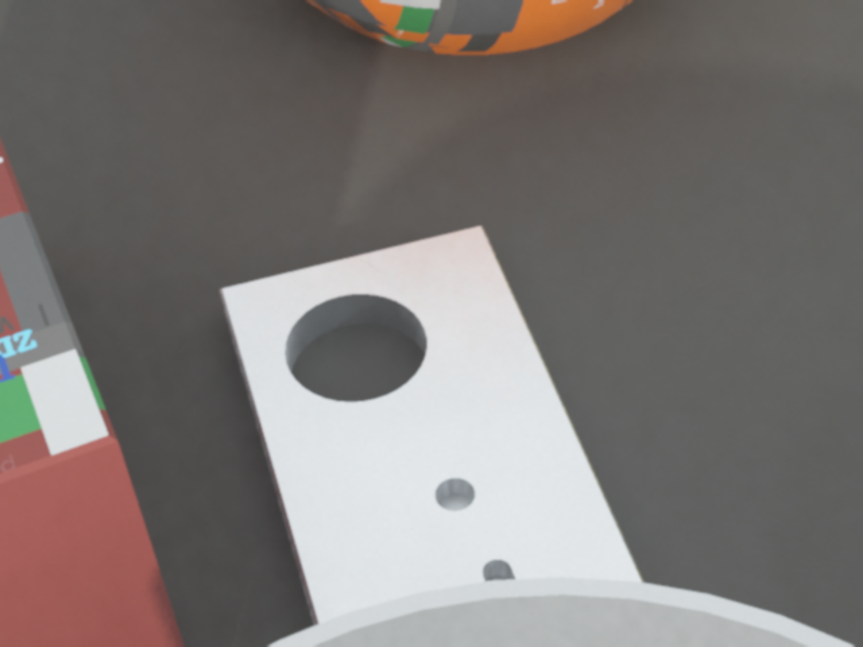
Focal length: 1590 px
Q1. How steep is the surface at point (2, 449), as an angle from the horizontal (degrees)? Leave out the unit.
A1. 0

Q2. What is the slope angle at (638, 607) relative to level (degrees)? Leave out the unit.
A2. 88

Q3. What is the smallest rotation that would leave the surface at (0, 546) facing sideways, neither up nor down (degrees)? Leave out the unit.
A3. 0

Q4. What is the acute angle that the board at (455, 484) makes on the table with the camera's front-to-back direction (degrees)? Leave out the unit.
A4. 14

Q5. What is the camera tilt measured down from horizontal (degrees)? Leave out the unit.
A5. 49

